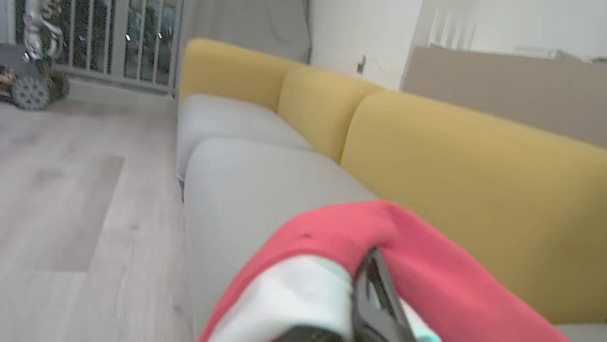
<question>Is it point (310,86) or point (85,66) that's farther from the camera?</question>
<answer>point (85,66)</answer>
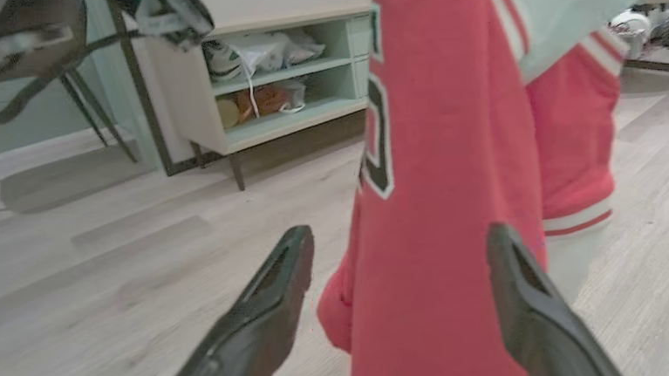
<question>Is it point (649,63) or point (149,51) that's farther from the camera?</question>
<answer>point (649,63)</answer>
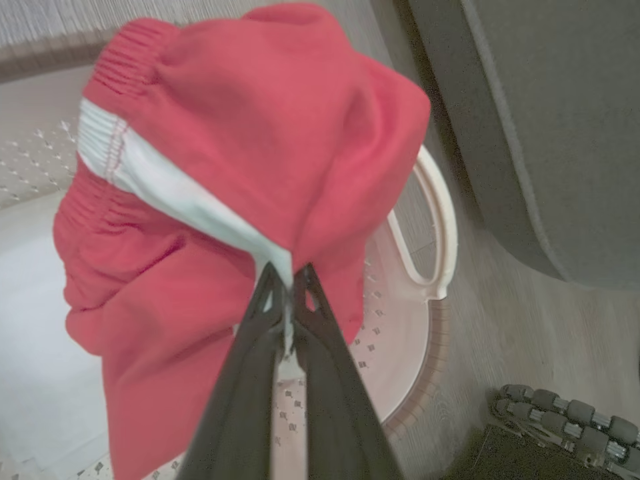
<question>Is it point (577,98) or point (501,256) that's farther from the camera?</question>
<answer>point (501,256)</answer>
